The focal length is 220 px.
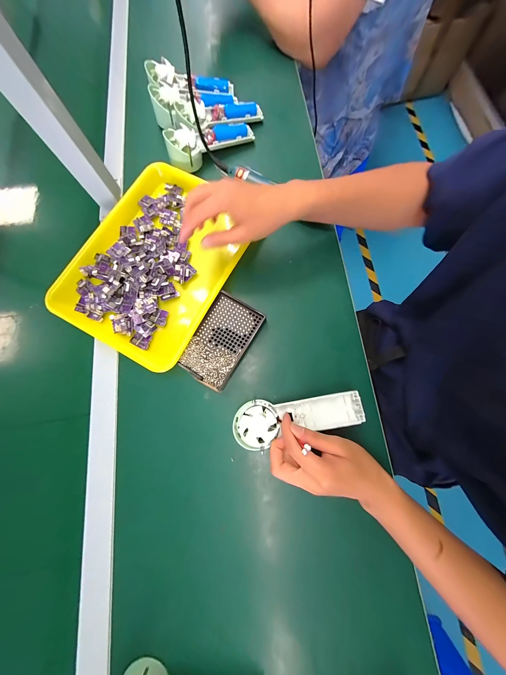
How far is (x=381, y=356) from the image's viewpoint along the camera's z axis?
0.42m

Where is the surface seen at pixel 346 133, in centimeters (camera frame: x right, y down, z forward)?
(29.9, -65.2, 69.8)

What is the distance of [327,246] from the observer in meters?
0.40

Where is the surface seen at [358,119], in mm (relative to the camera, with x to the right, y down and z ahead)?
(319, -660, 661)

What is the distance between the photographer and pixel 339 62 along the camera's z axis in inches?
21.47

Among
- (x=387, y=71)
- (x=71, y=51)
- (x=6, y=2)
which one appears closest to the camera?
(x=387, y=71)

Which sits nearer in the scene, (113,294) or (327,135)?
(113,294)

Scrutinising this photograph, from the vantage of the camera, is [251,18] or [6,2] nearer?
[251,18]

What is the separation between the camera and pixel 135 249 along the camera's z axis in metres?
0.39

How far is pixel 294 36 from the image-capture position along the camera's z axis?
46.5cm

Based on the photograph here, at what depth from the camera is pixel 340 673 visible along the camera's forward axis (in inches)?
11.67

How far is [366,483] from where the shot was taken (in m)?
0.26

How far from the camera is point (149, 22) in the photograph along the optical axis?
0.65m

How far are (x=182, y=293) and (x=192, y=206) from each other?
14.4 cm

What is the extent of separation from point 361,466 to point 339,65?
0.89 m

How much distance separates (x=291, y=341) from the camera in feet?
1.19

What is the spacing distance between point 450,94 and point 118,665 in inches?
100.27

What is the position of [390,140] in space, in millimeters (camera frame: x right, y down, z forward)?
(792, -1132, 1257)

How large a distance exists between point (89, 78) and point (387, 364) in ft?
9.22

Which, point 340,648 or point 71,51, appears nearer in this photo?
point 340,648

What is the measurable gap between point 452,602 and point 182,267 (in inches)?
21.68

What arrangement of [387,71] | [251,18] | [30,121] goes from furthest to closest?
[387,71] → [251,18] → [30,121]

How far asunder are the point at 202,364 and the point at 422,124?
1.99m
